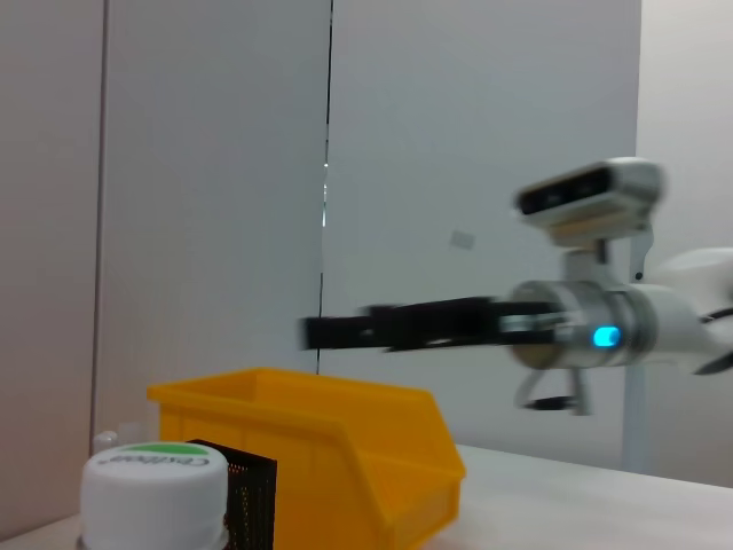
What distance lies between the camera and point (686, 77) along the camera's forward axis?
5.581 ft

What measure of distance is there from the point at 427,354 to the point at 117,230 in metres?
0.450

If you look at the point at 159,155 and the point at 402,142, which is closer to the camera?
the point at 159,155

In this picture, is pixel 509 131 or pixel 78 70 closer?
pixel 78 70

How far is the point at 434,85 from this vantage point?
928 mm

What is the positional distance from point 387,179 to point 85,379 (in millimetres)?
489

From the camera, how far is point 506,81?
895 mm

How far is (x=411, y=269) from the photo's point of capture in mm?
936

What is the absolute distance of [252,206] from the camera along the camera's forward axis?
82.5cm

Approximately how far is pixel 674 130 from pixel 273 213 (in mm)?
1242

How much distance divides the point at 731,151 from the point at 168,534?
1.805 metres

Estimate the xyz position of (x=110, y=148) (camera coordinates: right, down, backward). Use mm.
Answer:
(-223, -116, -630)

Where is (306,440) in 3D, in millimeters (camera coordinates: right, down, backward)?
(-36, 112, -479)

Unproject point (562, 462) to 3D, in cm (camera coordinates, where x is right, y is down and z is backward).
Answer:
(25.2, 22.9, -87.0)

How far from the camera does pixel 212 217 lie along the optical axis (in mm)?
760

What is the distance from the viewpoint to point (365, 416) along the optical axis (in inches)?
23.81

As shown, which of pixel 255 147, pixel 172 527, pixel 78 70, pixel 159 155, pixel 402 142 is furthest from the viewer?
pixel 402 142

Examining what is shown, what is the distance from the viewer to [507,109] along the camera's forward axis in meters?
0.894

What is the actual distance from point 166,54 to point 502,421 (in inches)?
23.10

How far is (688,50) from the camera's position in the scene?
170.1 cm

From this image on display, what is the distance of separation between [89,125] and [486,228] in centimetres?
49.8

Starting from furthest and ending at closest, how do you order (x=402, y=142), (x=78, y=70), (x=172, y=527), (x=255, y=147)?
(x=402, y=142), (x=255, y=147), (x=78, y=70), (x=172, y=527)
